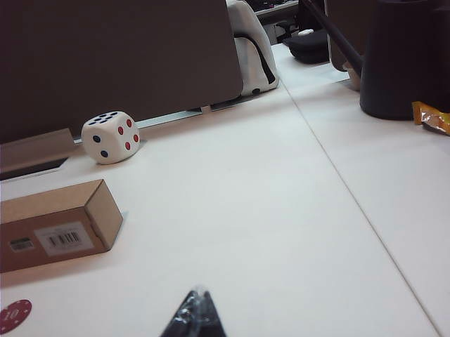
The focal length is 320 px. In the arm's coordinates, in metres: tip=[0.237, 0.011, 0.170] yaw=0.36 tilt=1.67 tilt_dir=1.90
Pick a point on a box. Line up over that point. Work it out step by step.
Box: at (67, 222)
Where the gripper would land: below the picture
Offset right in the picture ≈ -0.209 m
Offset up in the picture ≈ 0.232 m
Picture right, in the arm's axes = (cos(yaw), sin(yaw)) = (cos(0.36), sin(0.36)) = (0.936, 0.352)
Picture up, in the arm's axes = (-sin(yaw), cos(yaw)) = (-0.352, 0.936)
Move = offset right × picture right + offset up × picture up = -0.209 × (0.936, 0.352) + 0.232 × (-0.352, 0.936) = (-0.277, 0.144) m
Target = tip + move = (0.237, 0.011) + (-0.277, 0.144) = (-0.040, 0.155) m
Distance to move = √((-0.277)² + 0.144²) = 0.312 m
Lined up before the move (within 0.02 m)? 0.312 ≥ 0.02, so no
